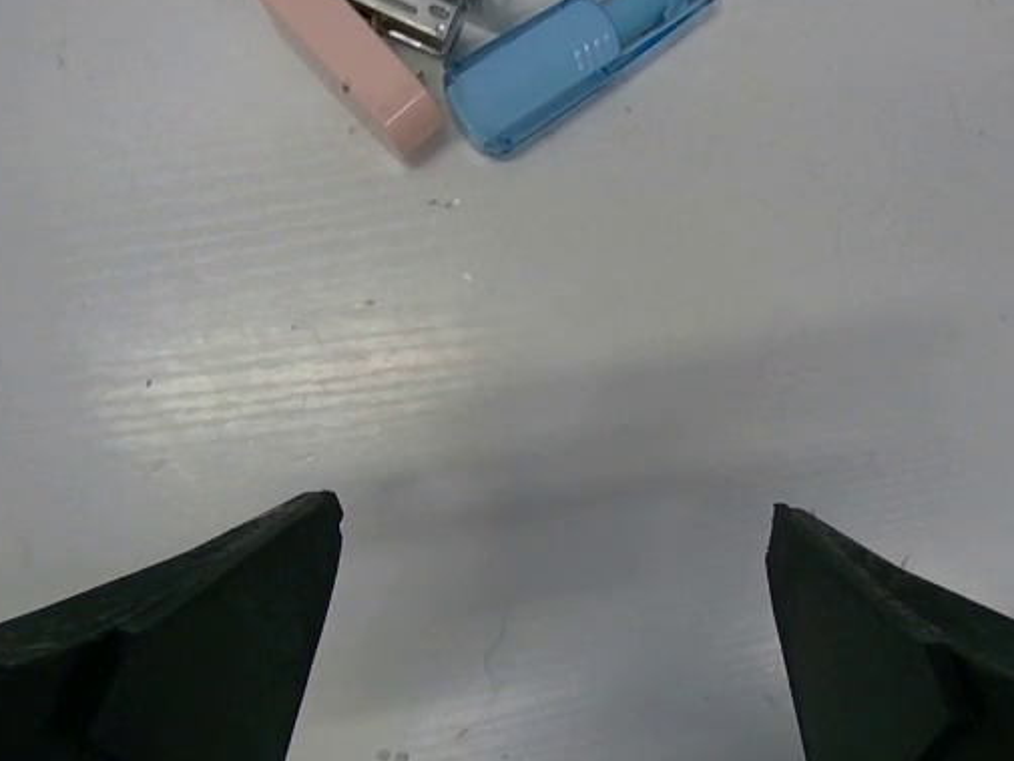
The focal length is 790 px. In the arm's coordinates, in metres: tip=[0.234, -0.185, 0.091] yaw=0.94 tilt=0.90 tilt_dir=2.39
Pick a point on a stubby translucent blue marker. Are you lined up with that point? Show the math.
Stubby translucent blue marker: pixel (529, 77)
Going straight down, the gripper lands at: (518, 489)
Gap right in the picture ≈ 0.000 m
Gap up in the picture ≈ 0.112 m
Picture right, in the arm's axes = (cos(yaw), sin(yaw)) = (cos(0.94), sin(0.94)) = (0.590, 0.808)
Picture up, in the arm's axes = (-sin(yaw), cos(yaw)) = (-0.808, 0.590)
Move = gap right × picture right + gap up × picture up = 0.000 × (0.590, 0.808) + 0.112 × (-0.808, 0.590) = (-0.090, 0.066) m
New position = tip + move = (0.234, -0.185) + (-0.090, 0.066) = (0.144, -0.119) m
Distance to move = √((-0.090)² + 0.066²) = 0.112 m
Lined up (within 0.02 m)? 0.112 ≥ 0.02, so no
